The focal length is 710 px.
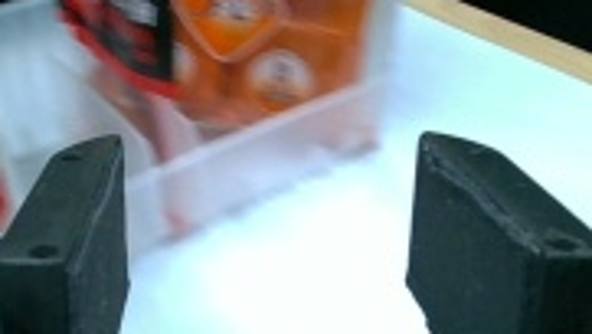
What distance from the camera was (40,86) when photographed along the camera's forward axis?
0.407 m

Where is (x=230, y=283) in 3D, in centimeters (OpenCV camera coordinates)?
(-3.2, 5.5, 33.9)

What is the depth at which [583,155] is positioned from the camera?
0.427m

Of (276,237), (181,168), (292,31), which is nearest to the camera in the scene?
(181,168)

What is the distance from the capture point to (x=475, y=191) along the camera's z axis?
0.087 m

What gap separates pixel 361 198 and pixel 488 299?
1.018 ft

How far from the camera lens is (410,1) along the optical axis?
0.650 meters

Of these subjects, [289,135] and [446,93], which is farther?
[446,93]

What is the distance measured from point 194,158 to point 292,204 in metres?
0.076

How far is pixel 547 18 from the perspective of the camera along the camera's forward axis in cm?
175.6

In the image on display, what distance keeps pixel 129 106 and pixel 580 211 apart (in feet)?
0.778

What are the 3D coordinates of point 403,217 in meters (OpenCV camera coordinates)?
(0.055, 0.026, 0.380)

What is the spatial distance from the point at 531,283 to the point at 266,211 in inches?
12.15

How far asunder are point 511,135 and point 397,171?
81 millimetres

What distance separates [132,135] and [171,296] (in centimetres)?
7.8

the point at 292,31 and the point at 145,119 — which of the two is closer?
the point at 145,119

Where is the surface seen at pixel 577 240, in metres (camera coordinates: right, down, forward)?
(0.028, 0.007, 0.076)

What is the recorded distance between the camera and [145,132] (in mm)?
345

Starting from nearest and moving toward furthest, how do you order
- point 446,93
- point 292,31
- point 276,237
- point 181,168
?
point 181,168 → point 276,237 → point 292,31 → point 446,93

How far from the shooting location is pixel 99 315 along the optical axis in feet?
0.264

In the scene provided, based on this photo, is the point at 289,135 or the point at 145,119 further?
the point at 289,135

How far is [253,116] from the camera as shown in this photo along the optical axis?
1.350 feet

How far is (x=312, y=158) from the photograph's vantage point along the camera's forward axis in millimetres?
398
